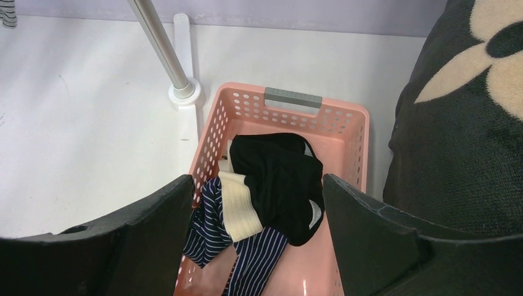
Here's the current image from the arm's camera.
Input: Is the pink basket at pixel (335, 129) on the gripper's right or left side? Reply in plain English.
Output: In the photo, the pink basket at pixel (335, 129) is found to the right of the gripper.
Input: How much distance separates the camera from the pink basket at pixel (335, 129)? Reply in plain English.
Output: The camera depth at the pink basket at pixel (335, 129) is 40.4 centimeters.
